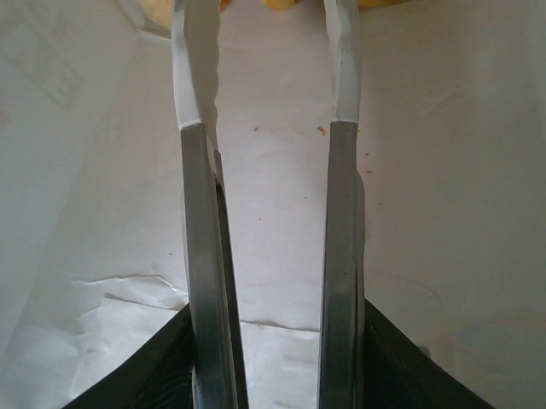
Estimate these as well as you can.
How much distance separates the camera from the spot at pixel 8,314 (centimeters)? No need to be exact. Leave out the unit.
30
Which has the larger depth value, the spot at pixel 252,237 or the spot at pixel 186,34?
spot at pixel 252,237
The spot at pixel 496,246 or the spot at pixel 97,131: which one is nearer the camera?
spot at pixel 496,246
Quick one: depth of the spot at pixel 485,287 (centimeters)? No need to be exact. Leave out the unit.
18
